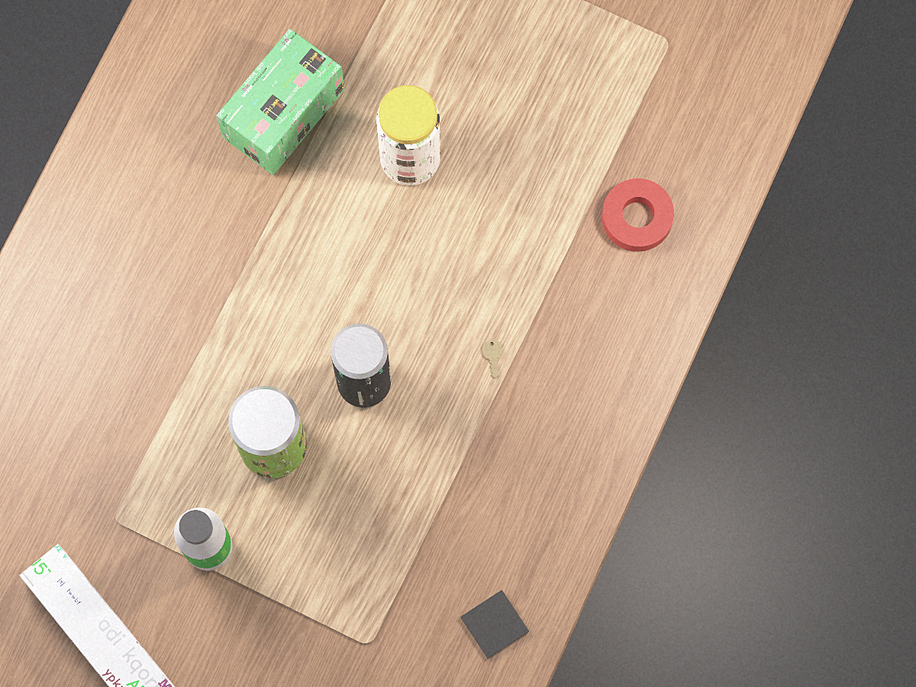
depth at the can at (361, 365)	220 centimeters
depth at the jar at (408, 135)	225 centimeters
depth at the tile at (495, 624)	227 centimeters
